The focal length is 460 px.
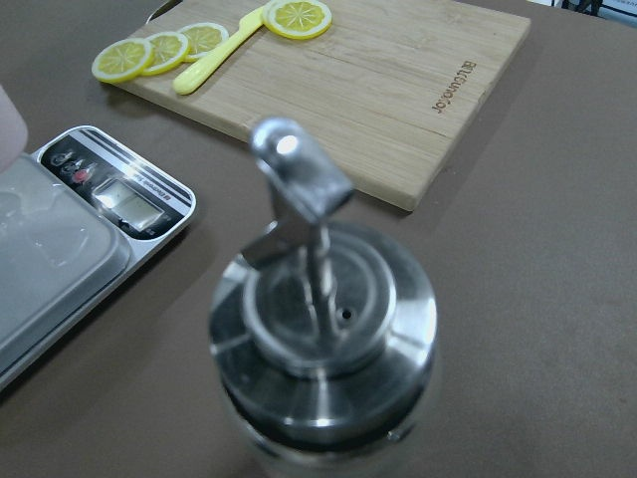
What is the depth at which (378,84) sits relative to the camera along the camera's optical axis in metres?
0.38

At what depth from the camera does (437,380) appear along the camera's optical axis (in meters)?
0.25

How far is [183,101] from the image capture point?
1.253 feet

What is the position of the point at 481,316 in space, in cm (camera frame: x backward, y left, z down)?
(-27.3, -9.6, 4.7)

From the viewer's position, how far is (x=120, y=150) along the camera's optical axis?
0.35m

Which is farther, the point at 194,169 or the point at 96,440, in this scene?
the point at 194,169

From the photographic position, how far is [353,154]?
333 mm

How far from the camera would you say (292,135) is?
0.07 metres

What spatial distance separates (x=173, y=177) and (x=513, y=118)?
27.1 cm

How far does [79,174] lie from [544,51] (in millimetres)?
401

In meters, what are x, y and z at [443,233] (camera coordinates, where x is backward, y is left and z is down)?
(-0.308, -0.083, -0.003)

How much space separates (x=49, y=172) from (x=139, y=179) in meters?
0.06

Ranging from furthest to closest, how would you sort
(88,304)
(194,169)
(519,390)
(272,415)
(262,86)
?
(262,86), (194,169), (88,304), (519,390), (272,415)

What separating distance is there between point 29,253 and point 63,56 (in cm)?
28.3

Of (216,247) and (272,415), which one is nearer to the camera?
(272,415)

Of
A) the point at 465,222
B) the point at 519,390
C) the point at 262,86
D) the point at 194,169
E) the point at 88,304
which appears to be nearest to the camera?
the point at 519,390

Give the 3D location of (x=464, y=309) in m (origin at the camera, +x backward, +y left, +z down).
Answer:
(-0.276, -0.087, 0.043)

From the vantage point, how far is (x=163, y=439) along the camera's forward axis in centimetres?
24.6

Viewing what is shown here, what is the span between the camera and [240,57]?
0.41 meters

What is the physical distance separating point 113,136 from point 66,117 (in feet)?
0.20

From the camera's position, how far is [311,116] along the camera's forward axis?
360mm

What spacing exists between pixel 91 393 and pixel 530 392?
0.803 ft

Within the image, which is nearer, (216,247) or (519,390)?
(519,390)
